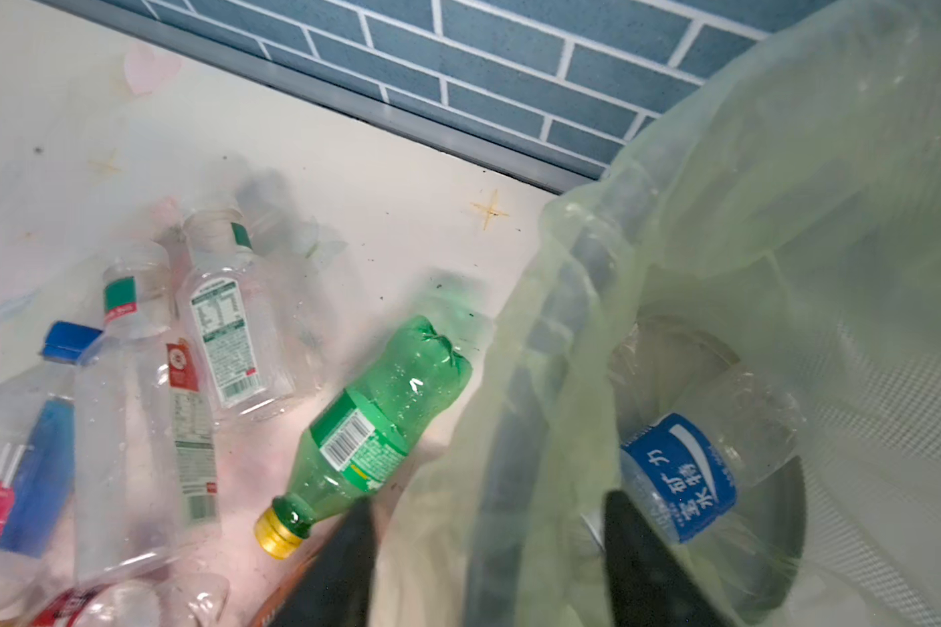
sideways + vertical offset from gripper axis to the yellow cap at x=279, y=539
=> 125 millimeters left, 184 millimeters down
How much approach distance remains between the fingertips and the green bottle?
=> Around 139 millimeters
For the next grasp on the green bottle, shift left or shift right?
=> Left
